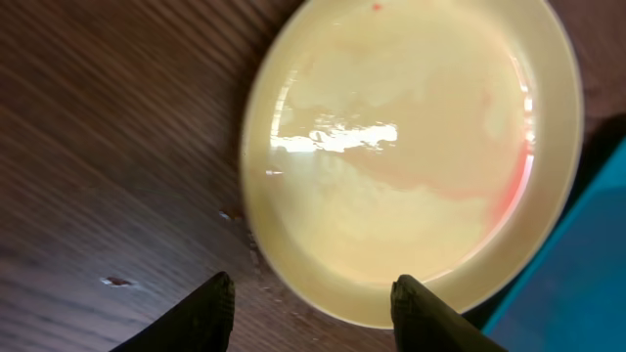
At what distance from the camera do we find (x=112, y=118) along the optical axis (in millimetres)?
142

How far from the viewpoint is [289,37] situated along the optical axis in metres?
0.139

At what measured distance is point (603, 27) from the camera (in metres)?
0.211

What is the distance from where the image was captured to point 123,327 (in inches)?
6.25

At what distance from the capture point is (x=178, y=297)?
0.538 ft

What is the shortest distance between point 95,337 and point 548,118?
267 millimetres

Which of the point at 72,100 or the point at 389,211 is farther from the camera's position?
the point at 389,211

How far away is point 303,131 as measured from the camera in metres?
0.161

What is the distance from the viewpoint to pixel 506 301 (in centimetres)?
20.4

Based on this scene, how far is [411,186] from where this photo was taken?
18.6 centimetres

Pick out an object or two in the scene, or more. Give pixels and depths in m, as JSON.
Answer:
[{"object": "plate", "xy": [411, 147], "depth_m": 0.182}]

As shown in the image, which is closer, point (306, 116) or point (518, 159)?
point (306, 116)

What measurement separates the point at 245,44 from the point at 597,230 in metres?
0.281

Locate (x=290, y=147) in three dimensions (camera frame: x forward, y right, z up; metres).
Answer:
(0.160, -0.012, 0.015)

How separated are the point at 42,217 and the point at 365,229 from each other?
0.515ft

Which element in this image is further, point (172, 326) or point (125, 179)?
point (125, 179)

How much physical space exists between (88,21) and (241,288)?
0.472 ft

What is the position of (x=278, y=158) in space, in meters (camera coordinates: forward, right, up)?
(0.159, -0.018, 0.009)
